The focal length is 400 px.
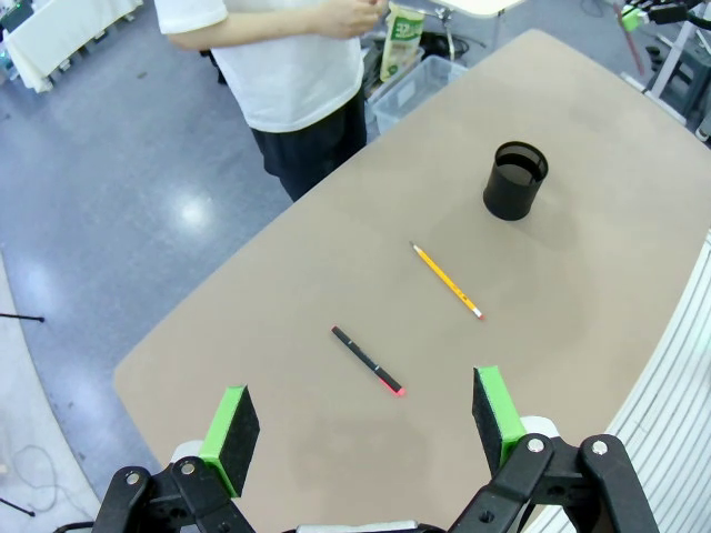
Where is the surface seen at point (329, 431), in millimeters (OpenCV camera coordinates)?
(-40, 213, 517)

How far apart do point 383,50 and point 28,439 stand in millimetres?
2664

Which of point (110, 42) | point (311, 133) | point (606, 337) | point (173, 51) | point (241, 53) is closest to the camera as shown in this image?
point (606, 337)

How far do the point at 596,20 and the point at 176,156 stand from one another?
3.143 m

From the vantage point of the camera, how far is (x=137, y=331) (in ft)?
5.292

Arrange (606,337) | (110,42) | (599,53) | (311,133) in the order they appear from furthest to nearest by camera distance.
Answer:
(110,42), (599,53), (311,133), (606,337)

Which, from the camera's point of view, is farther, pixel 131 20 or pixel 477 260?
pixel 131 20

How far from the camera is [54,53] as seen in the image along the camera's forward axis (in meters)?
2.391

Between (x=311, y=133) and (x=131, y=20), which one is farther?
(x=131, y=20)

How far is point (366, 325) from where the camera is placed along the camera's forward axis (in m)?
0.572

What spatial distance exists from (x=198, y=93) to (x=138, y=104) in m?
0.472

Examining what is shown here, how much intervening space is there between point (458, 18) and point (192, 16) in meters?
2.290

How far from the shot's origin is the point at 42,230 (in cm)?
191.9

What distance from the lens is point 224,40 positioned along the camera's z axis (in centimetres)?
60.6

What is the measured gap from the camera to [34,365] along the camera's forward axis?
158.3 cm

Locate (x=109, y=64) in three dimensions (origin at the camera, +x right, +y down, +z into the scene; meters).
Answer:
(-2.032, -1.702, 2.528)

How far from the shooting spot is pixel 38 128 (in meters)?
2.360

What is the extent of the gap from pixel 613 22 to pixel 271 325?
3425mm

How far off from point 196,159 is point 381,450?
1.901 metres

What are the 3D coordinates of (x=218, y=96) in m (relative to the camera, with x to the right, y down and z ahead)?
(-0.833, -1.055, 2.138)

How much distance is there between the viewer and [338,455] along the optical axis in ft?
1.650

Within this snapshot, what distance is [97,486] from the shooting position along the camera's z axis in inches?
52.61

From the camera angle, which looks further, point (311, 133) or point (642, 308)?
point (311, 133)
